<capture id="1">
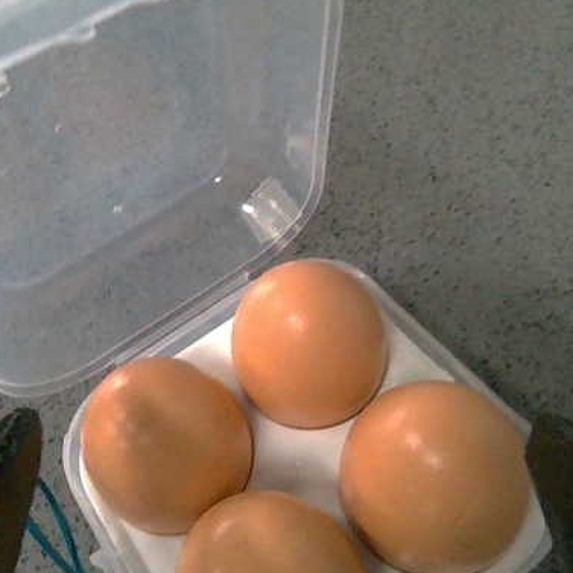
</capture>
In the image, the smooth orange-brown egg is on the left.
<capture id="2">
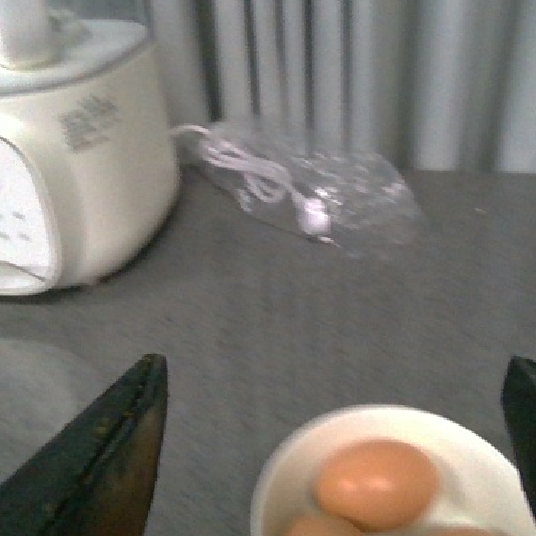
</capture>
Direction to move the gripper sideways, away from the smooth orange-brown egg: left.
